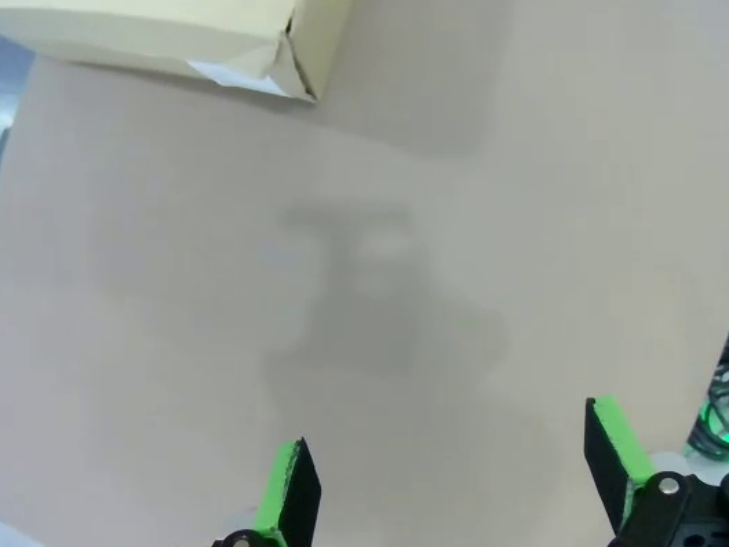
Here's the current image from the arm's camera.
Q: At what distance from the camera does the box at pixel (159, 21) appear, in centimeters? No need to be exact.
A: 20 centimeters.
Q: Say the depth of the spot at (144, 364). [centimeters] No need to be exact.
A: 34 centimeters.
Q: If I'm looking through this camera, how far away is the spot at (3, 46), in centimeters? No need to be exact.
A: 121 centimeters.
